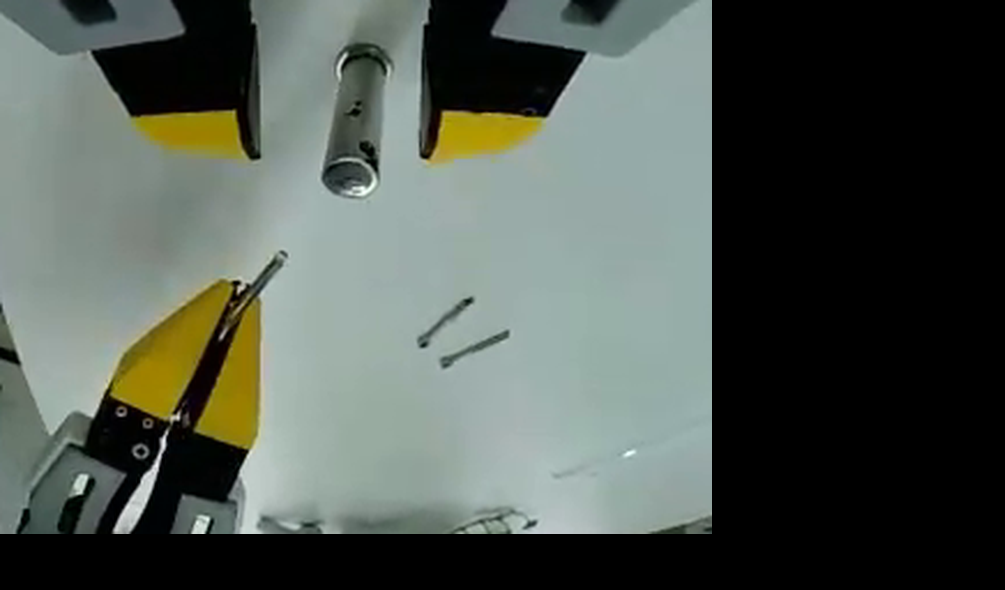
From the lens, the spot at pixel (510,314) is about 10.3 inches away.
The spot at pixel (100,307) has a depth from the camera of 11.1 inches.
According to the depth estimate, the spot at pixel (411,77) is 6.3 inches from the camera.
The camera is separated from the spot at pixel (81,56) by 5.9 inches.
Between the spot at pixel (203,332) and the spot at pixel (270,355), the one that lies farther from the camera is the spot at pixel (270,355).
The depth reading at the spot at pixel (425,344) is 11.3 inches.
